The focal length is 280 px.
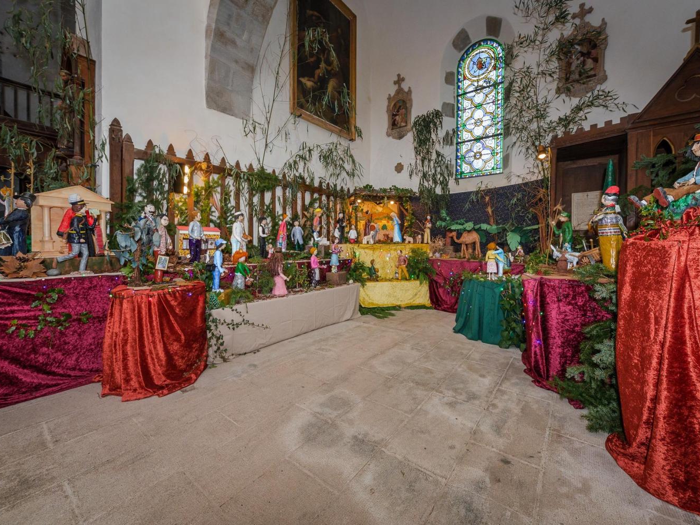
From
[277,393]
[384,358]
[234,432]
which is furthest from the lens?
[384,358]

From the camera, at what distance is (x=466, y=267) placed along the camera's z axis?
554 cm

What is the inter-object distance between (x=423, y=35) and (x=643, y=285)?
9.05 meters

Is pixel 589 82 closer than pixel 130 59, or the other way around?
pixel 130 59

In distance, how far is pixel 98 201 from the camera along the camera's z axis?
3362 millimetres

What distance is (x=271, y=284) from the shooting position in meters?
4.25

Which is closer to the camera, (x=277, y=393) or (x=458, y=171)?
(x=277, y=393)

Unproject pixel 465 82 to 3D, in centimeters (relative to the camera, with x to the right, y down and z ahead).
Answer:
(316, -490, 742)

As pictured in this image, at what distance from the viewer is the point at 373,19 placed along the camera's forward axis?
8949 millimetres

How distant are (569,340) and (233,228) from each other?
4.46m

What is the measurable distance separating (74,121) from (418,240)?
20.6 ft

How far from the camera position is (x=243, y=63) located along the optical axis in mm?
5531

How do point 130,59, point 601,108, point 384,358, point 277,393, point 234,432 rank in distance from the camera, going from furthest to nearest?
point 601,108 > point 130,59 > point 384,358 > point 277,393 > point 234,432

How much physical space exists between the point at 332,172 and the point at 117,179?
4.60 m

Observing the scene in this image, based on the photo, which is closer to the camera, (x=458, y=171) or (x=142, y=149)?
(x=142, y=149)

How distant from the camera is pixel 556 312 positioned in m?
2.69

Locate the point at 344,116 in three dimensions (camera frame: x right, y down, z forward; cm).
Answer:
(-12, -424, 812)

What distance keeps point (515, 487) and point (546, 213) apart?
5.56 meters

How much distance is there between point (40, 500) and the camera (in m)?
1.61

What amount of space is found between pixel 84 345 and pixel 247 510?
2.68 metres

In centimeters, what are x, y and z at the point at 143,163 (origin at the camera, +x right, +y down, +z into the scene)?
(-312, -151, 437)

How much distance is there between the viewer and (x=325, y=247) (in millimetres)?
6004

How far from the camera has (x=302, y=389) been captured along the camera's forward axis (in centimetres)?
275
